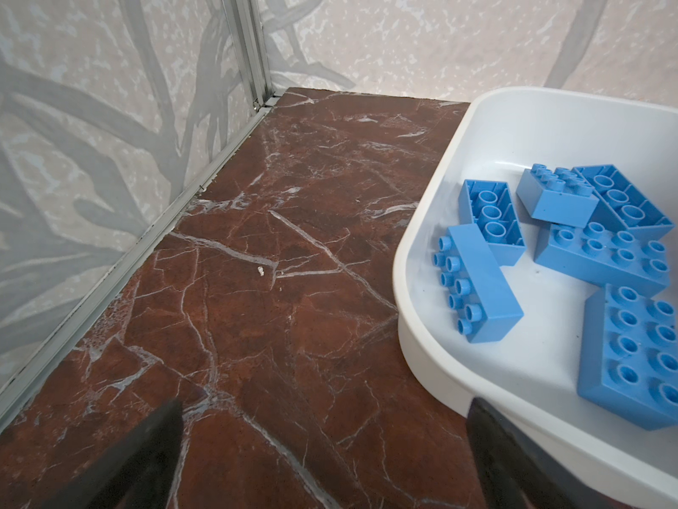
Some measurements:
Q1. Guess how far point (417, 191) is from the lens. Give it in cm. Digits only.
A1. 26.7

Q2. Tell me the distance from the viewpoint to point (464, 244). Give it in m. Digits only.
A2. 0.185

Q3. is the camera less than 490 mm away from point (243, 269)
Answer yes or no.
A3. Yes.

